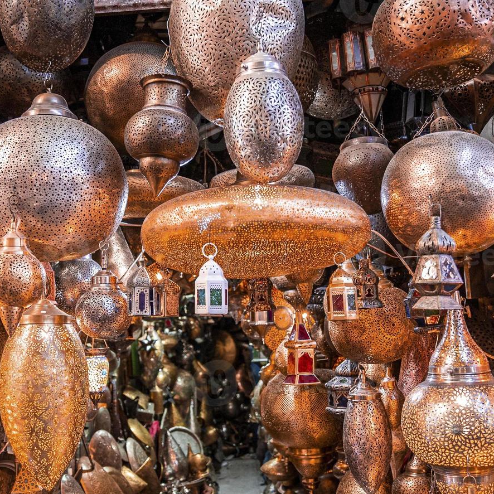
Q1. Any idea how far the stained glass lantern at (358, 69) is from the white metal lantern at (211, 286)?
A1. 0.95 meters.

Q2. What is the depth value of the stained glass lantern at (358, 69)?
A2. 2.26 meters.

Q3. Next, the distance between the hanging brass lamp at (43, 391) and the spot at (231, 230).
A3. 0.53 meters.

